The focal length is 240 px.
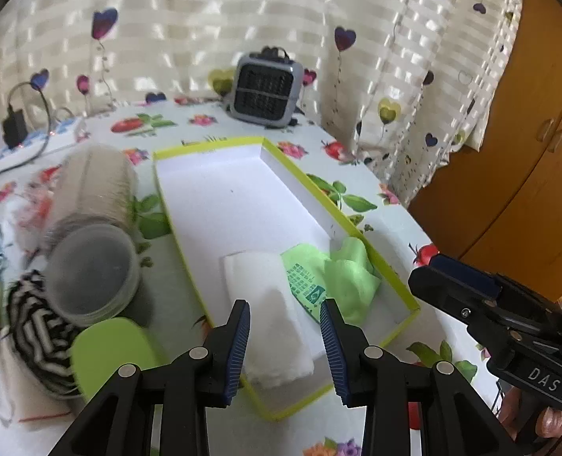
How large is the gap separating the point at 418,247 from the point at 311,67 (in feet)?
1.592

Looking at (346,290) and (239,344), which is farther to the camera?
(346,290)

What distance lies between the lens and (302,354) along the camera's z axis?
146mm

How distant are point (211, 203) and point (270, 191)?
73 mm

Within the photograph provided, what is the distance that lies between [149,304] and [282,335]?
106 mm

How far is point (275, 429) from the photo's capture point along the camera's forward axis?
12.4cm

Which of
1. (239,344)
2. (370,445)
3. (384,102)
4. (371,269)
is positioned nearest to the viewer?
(370,445)

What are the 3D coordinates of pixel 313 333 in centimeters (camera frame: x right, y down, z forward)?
(2.6, 8.4, 18.1)

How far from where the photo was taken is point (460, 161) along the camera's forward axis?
0.717m

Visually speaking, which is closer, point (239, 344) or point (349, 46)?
point (239, 344)

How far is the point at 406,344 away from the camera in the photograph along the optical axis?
18.7cm

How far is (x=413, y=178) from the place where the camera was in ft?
2.687

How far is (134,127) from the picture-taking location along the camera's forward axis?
34.9 cm

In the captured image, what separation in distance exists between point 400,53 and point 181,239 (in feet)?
2.086

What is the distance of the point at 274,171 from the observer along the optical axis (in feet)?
1.030

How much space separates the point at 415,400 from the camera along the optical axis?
0.195 ft

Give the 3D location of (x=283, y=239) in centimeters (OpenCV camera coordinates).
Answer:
(0.3, 1.1, 24.1)
